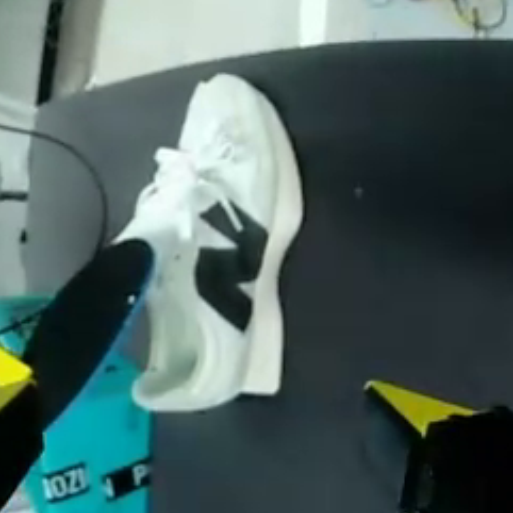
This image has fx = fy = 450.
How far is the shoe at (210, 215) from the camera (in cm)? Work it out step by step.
Real size ≈ 27.6 cm
Edges: (210, 79), (210, 407)
Apparent size = 407 - 79 = 328 px
Depth = focal length × real size / apparent size = 450 × 27.6 / 328 = 37.9 cm
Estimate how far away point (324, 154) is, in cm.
34.5
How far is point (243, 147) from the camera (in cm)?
34.8
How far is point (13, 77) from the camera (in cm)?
301.4
